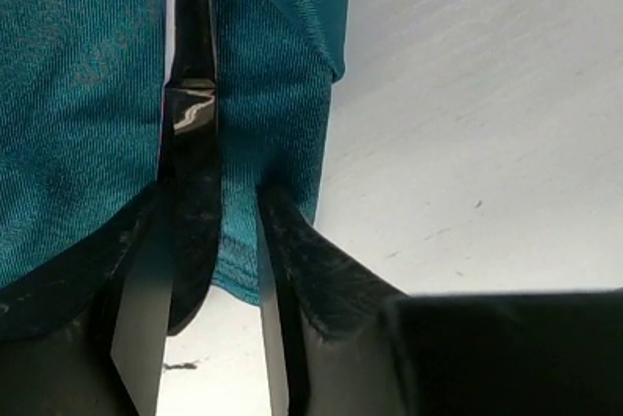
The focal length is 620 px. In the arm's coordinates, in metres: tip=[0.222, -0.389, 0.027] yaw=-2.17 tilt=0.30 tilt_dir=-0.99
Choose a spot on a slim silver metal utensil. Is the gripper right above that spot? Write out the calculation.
Slim silver metal utensil: pixel (190, 110)
Going straight down, the gripper lands at: (214, 191)
Offset right in the image ~ -0.005 m
Offset up in the image ~ 0.022 m
Image right, in the arm's axes = (cos(yaw), sin(yaw)) = (cos(-2.17), sin(-2.17)) = (-0.564, -0.826)
Image up, in the arm's axes = (-sin(yaw), cos(yaw)) = (0.826, -0.564)
Move = offset right * image right + offset up * image up = -0.005 * (-0.564, -0.826) + 0.022 * (0.826, -0.564) = (0.021, -0.008) m
Goal = tip + move = (0.222, -0.389) + (0.021, -0.008) = (0.243, -0.397) m
Distance to move = sqrt(0.021**2 + (-0.008)**2) = 0.022 m
Lined up (within 0.02 m)? 0.022 >= 0.02, so no
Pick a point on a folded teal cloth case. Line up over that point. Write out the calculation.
Folded teal cloth case: pixel (13, 24)
Going straight down, the gripper lands at: (214, 191)
Offset right in the image ~ -0.040 m
Offset up in the image ~ 0.044 m
Image right, in the arm's axes = (cos(yaw), sin(yaw)) = (cos(-2.17), sin(-2.17)) = (-0.564, -0.826)
Image up, in the arm's axes = (-sin(yaw), cos(yaw)) = (0.826, -0.564)
Move = offset right * image right + offset up * image up = -0.040 * (-0.564, -0.826) + 0.044 * (0.826, -0.564) = (0.059, 0.008) m
Goal = tip + move = (0.222, -0.389) + (0.059, 0.008) = (0.281, -0.381) m
Distance to move = sqrt(0.059**2 + 0.008**2) = 0.060 m
Lined up already (within 0.02 m)? 0.060 >= 0.02, so no
